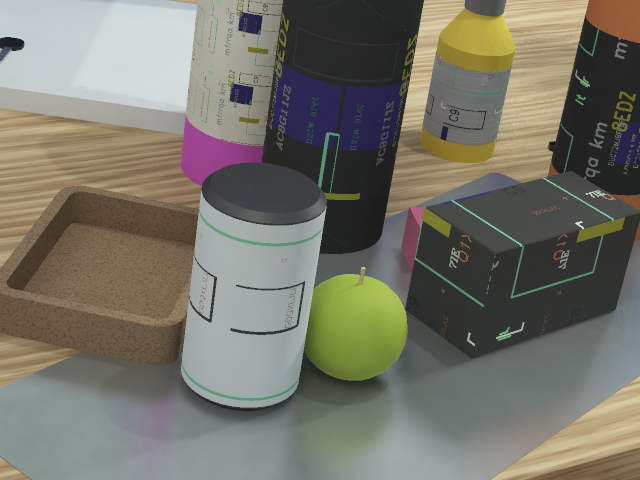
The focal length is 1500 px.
### Along the viewing direction, how far away is the can at 252,284? Measure in millimeters. Roughly is fine.
775 mm.

### Report the depth value at the surface at 158,418. Measure in millimeters. Roughly is fine.
800 mm.

### Is the box at 520,261 nearer to the camera than the surface at 433,198, or the other way round?
The box at 520,261.

### The key at 9,46 is how far from the can at 252,284? Measure in millimeters. Roughly is fine.
480 mm.

### Work out which of the surface at 66,66 and the surface at 586,274 is closer to the camera.
The surface at 586,274.

### Range to the key at 9,46? Measure in millimeters. Roughly is fine.
1172 mm.

